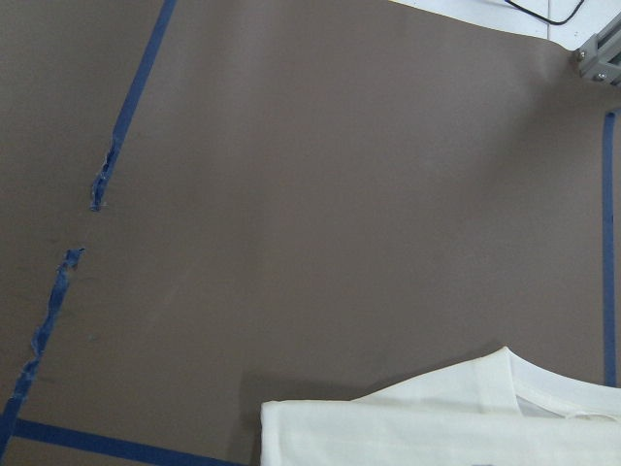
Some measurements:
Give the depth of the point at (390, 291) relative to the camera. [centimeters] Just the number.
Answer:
33.1
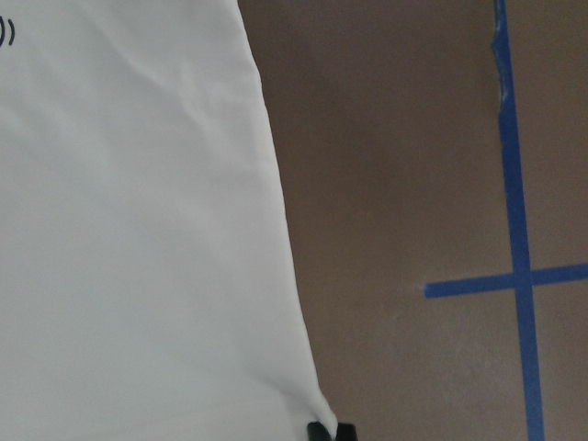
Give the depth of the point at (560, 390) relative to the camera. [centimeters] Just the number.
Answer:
26.6
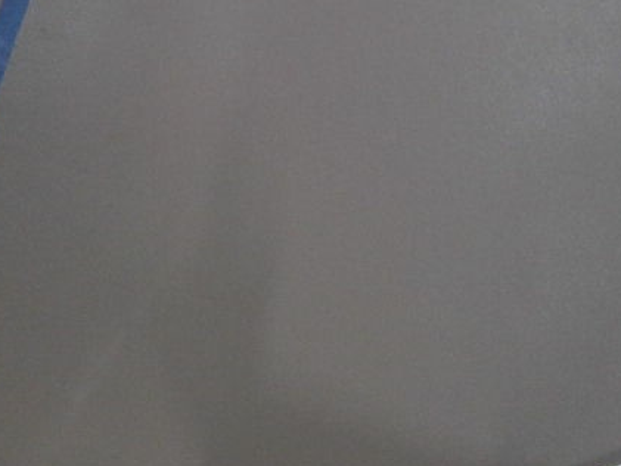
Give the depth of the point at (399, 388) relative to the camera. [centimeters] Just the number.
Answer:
24.0
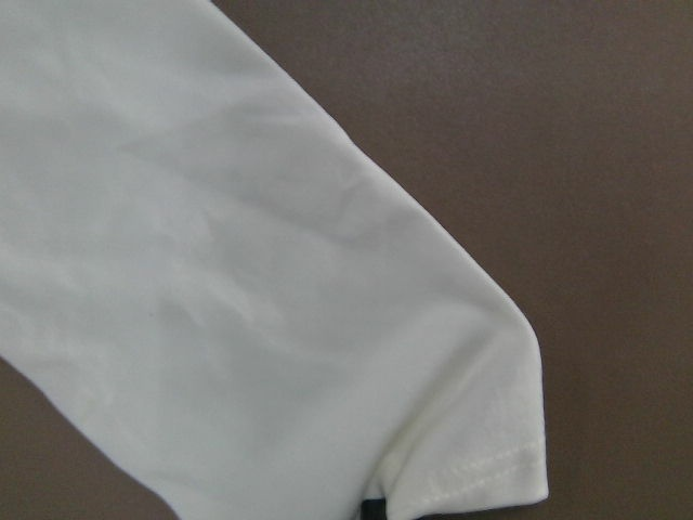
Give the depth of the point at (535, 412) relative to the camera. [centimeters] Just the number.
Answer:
15.0
